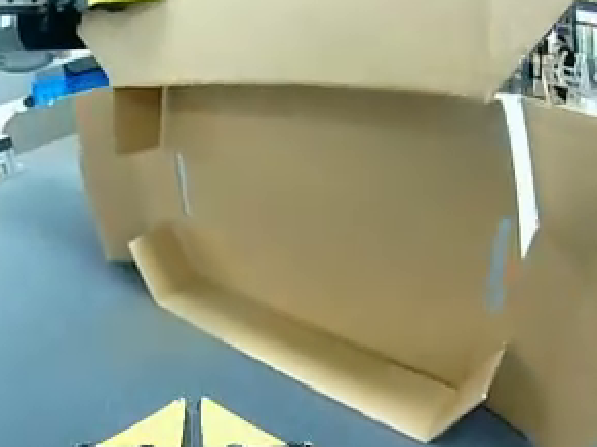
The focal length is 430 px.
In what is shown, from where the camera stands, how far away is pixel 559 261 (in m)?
0.137

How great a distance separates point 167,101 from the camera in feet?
0.810

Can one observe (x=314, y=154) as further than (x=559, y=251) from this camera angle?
Yes

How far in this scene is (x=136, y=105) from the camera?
0.234m

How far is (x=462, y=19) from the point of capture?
0.105 metres

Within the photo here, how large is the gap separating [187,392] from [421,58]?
176mm

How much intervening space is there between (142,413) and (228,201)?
127 millimetres

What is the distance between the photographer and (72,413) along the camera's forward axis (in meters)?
0.175

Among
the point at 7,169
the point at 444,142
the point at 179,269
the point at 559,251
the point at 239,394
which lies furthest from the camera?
the point at 7,169

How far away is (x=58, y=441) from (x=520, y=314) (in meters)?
0.209

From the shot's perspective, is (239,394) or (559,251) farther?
(239,394)

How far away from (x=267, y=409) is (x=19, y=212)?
16.20 inches

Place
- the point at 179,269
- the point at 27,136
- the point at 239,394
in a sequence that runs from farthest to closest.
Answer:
the point at 27,136, the point at 179,269, the point at 239,394

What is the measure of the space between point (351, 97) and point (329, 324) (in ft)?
0.404

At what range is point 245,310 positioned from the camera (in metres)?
0.259

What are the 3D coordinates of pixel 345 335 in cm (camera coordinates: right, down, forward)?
(2.7, 6.0, 23.1)

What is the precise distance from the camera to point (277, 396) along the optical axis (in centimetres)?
19.4

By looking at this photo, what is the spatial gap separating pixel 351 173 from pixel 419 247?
4.4 centimetres

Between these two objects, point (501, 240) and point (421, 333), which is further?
point (421, 333)

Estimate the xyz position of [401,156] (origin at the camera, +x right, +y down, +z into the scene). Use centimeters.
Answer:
(4.3, -2.7, 17.3)

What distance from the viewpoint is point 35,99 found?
1.984 meters

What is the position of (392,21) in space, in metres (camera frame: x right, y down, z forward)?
(0.031, -0.059, 0.118)

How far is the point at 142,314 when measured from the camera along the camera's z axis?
25.5 centimetres
